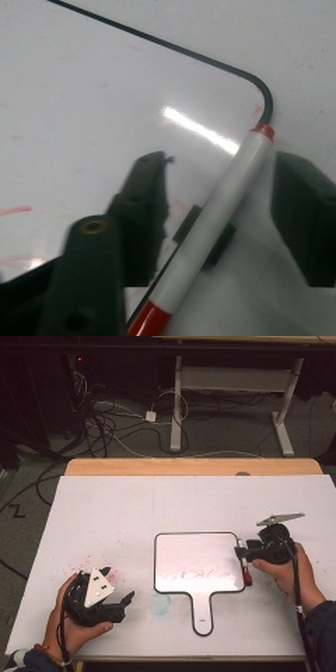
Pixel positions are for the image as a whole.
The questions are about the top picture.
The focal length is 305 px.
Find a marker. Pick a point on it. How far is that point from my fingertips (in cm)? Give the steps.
Where the fingertips would meet: at (219, 185), depth ≈ 11.2 cm
Marker: at (214, 224), depth ≈ 11.1 cm
Forward = object depth - fingertip depth = 11.1 - 11.2 = -0.1 cm
Right of the fingertips ≈ -0.2 cm
Down from the fingertips ≈ 1.4 cm
Straight-line distance = √(forward² + right² + down²) = √((-0.1)² + (-0.2)² + 1.4²) = 1.4 cm
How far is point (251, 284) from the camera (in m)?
0.111
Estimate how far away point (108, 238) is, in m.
0.064
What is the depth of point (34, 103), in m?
0.159
